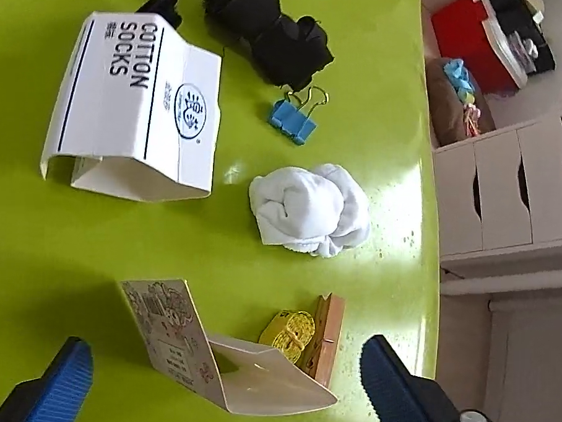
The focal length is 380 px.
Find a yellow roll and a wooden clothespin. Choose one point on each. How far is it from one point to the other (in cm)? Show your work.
Yellow roll: pixel (289, 329), depth ≈ 17.8 cm
Wooden clothespin: pixel (327, 333), depth ≈ 19.2 cm
Offset across the image ≈ 2.4 cm
Depth offset = 19.2 - 17.8 = 1.4 cm
Distance = √(offset across the image² + depth offset²) = √(2.4² + 1.4²) = 2.8 cm
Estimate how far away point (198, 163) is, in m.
0.14
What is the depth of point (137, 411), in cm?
14.7
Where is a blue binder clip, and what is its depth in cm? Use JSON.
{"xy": [293, 120], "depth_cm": 20.6}
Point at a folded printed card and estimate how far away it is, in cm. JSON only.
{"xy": [187, 339], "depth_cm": 10.9}
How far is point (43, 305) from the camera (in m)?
0.13
